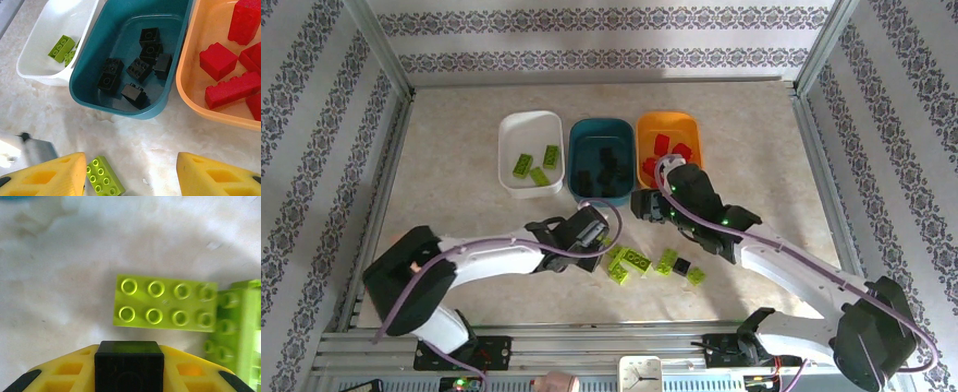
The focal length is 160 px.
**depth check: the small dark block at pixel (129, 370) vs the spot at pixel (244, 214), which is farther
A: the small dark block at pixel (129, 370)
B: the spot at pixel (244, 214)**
B: the spot at pixel (244, 214)

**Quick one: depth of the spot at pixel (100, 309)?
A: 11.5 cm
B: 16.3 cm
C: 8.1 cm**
A: 11.5 cm

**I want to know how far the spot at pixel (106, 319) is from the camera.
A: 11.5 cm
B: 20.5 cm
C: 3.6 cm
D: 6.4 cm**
A: 11.5 cm

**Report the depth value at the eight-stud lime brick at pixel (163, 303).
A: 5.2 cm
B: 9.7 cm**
B: 9.7 cm

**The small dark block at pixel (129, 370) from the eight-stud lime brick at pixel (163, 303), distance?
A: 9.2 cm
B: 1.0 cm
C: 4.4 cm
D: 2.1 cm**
C: 4.4 cm

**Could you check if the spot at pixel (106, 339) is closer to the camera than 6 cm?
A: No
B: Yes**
A: No

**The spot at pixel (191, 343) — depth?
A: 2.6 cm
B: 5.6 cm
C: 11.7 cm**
C: 11.7 cm

